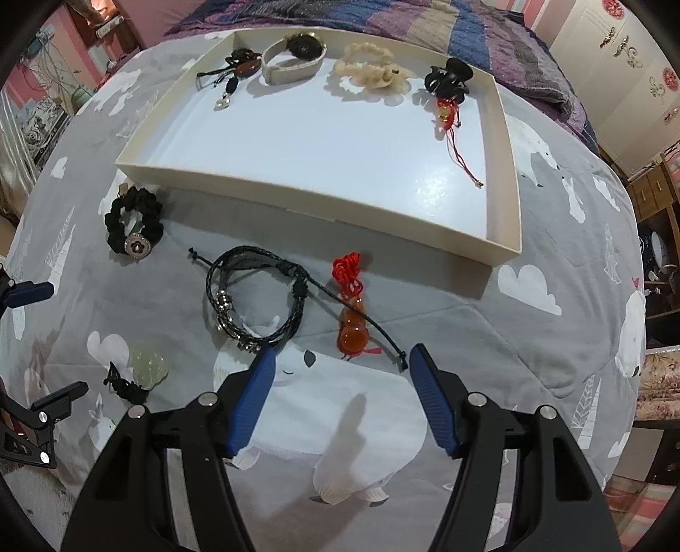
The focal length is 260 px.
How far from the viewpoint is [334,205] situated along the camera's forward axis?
0.505 ft

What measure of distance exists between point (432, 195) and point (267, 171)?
0.420 ft

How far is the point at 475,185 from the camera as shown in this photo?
19.2 cm

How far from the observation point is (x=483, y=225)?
0.604ft

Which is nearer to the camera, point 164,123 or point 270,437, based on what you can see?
point 270,437

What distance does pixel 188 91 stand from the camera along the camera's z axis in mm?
194

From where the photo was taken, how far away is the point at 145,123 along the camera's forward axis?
6.30 inches

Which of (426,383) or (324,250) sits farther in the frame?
(324,250)

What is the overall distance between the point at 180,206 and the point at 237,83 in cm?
15.0

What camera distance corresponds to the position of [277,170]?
18.5cm

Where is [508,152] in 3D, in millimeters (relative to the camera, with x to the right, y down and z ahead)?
(143, -107, 170)

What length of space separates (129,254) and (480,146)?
324mm

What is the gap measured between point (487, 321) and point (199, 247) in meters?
0.216

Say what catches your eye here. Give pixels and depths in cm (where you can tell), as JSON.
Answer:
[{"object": "black braided bracelet", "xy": [254, 297]}, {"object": "cream scrunchie", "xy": [369, 70], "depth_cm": 18.7}, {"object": "cream tray", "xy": [297, 193], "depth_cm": 15.0}, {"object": "dark pendant", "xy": [242, 69], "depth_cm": 20.5}, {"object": "striped blanket", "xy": [382, 21]}, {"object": "black scrunchie bracelet", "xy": [134, 226]}]

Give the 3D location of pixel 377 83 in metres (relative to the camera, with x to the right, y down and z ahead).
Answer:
(0.035, -0.187, 0.198)

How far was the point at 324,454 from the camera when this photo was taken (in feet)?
0.468

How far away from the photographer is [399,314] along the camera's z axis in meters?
0.166

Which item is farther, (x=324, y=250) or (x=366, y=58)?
(x=366, y=58)
